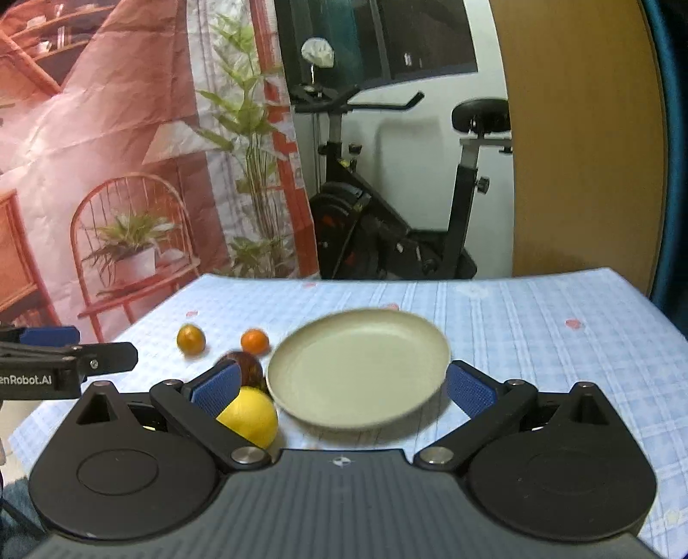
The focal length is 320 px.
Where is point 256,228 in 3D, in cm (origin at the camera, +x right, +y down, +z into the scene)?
(-31.2, -20.5, 113.5)

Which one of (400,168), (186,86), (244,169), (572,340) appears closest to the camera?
(572,340)

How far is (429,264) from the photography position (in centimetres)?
111.7

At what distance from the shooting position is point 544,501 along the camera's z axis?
1.42 inches

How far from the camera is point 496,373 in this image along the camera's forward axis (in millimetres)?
298

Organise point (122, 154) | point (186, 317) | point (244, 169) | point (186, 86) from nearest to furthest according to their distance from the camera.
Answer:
point (186, 317)
point (122, 154)
point (186, 86)
point (244, 169)

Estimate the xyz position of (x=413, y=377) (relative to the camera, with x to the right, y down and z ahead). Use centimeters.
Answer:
(7.3, 9.5, 31.2)

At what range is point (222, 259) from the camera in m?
1.064

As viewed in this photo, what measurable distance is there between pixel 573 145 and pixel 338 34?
5.203 ft

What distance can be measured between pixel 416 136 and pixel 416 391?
47.50 inches

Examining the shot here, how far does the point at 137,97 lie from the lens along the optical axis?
27.68 inches

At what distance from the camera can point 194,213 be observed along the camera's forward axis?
37.58 inches

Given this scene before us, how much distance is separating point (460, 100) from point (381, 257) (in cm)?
72.2

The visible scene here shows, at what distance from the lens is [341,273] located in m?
1.449

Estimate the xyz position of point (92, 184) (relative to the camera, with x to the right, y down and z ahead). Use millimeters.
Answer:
(-720, -288, 681)

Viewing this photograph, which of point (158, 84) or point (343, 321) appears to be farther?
point (158, 84)

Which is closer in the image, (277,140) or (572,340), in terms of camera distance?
(572,340)

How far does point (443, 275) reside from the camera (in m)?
1.096

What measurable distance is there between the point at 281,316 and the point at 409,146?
108.4 centimetres

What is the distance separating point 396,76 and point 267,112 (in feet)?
2.227

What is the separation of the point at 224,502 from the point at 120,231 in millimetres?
1001

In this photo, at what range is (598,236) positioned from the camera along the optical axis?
0.439 meters
